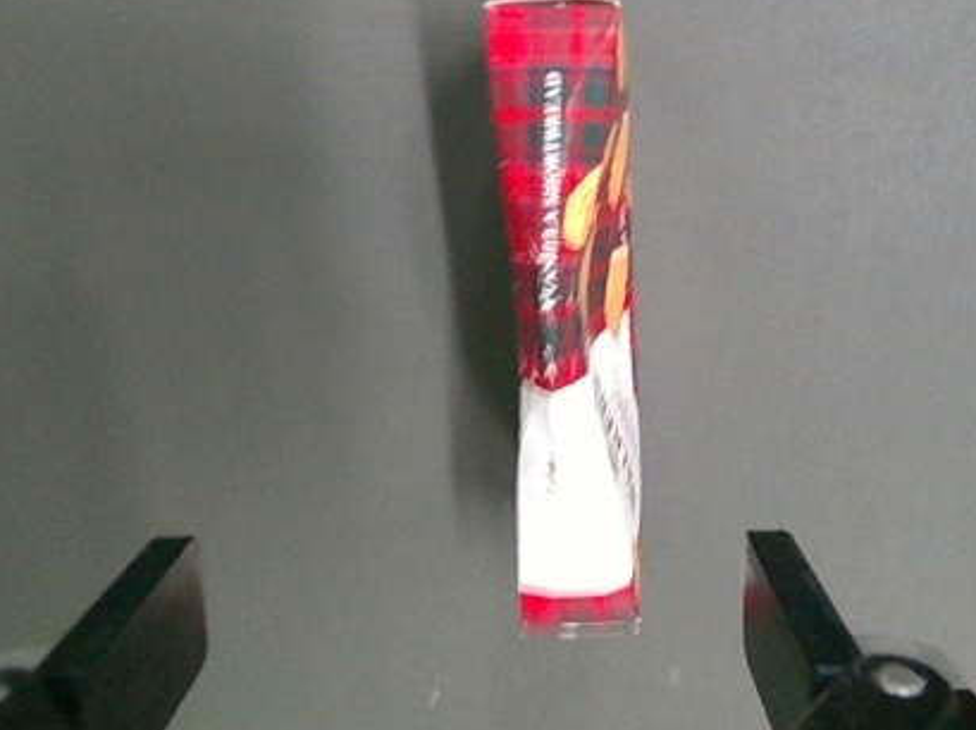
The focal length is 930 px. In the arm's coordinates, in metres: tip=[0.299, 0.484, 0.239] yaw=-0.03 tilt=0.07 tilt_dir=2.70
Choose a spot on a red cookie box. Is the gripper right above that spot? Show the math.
Red cookie box: at (576, 320)
Going straight down, the gripper lands at: (518, 354)
Offset right in the picture ≈ 0.019 m
Offset up in the picture ≈ 0.010 m
Picture right, in the arm's axes = (cos(yaw), sin(yaw)) = (cos(-0.03), sin(-0.03)) = (1.000, -0.030)
Picture up, in the arm's axes = (-sin(yaw), cos(yaw)) = (0.030, 1.000)
Move = offset right × picture right + offset up × picture up = 0.019 × (1.000, -0.030) + 0.010 × (0.030, 1.000) = (0.019, 0.009) m
Goal = tip + move = (0.299, 0.484) + (0.019, 0.009) = (0.318, 0.493) m
Length of the move = √(0.019² + 0.009²) = 0.021 m
Lined up (within 0.02 m)? 0.021 ≥ 0.02, so no
